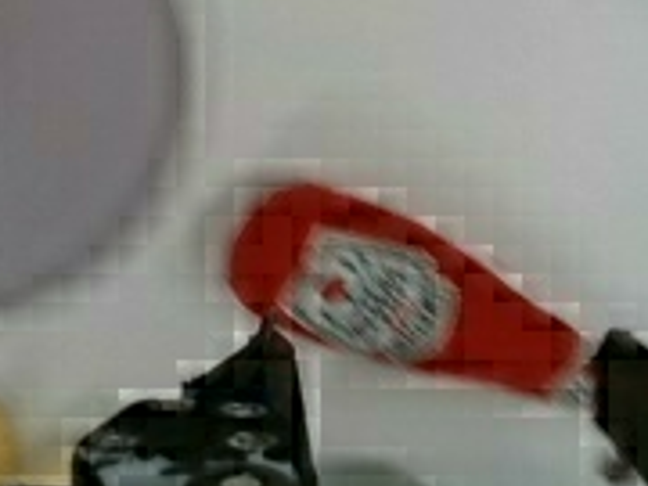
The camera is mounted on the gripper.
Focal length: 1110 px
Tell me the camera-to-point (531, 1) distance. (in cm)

54.8

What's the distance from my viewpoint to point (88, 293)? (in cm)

53.5

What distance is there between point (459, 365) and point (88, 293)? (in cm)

18.1

